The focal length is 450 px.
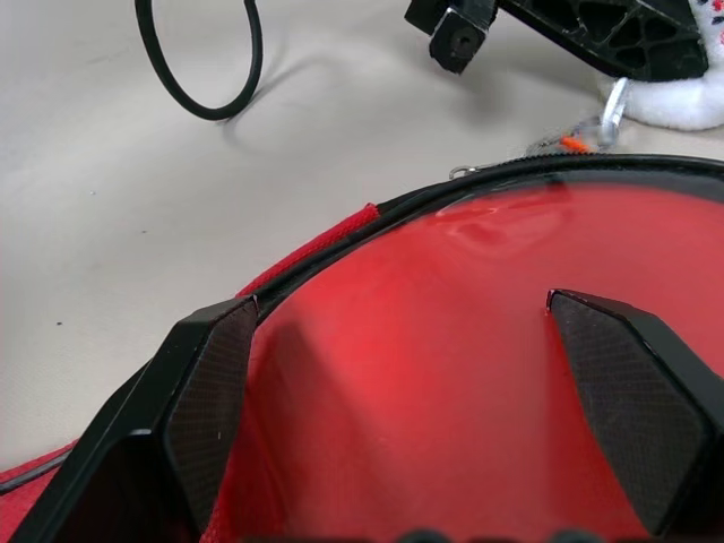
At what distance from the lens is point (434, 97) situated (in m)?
0.18

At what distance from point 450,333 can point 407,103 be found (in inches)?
4.61

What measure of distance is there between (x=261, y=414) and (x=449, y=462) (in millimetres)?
40

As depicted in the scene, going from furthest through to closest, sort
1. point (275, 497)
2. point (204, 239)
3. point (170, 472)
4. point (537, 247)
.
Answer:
point (204, 239) > point (537, 247) > point (275, 497) > point (170, 472)

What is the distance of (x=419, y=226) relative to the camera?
12.3cm

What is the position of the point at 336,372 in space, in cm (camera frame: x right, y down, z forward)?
(-0.4, 2.3, 10.0)

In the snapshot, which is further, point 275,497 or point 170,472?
point 275,497

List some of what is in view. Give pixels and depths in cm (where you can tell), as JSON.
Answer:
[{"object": "black cable", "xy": [233, 110]}, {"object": "case", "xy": [451, 272], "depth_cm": 11.4}]

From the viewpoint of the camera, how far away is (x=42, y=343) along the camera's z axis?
0.455 feet

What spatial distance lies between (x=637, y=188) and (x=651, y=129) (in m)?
0.04

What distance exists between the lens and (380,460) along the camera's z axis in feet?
0.29

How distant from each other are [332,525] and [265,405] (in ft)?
0.09

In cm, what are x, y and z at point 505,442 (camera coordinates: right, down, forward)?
(3.0, 3.4, 8.8)

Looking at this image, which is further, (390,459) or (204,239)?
(204,239)

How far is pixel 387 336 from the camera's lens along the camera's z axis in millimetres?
105

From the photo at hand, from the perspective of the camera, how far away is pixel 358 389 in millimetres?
98

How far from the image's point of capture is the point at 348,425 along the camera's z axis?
93 millimetres

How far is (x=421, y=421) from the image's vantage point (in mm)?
92
